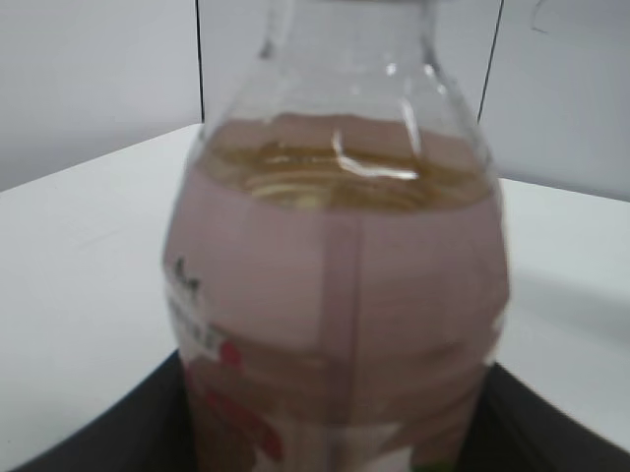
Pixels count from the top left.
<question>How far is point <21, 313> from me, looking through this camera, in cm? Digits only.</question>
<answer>28.1</answer>
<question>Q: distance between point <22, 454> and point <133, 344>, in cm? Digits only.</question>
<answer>7.5</answer>
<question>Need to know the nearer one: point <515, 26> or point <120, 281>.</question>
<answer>point <120, 281></answer>
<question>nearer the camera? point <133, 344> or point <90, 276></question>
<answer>point <133, 344></answer>
